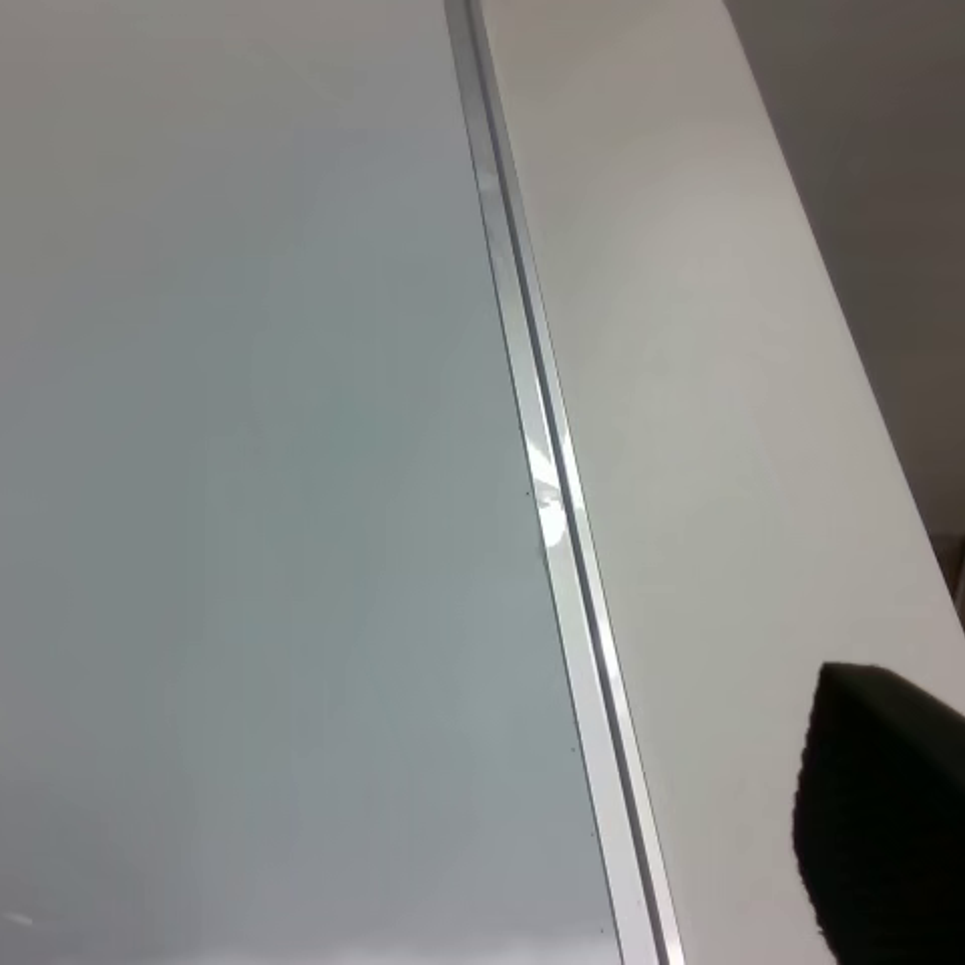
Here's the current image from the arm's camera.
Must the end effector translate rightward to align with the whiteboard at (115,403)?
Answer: No.
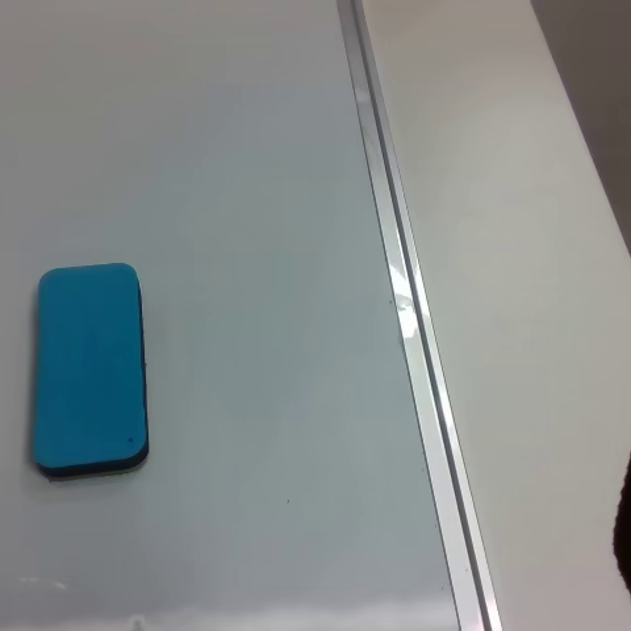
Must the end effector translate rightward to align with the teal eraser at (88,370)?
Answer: No.
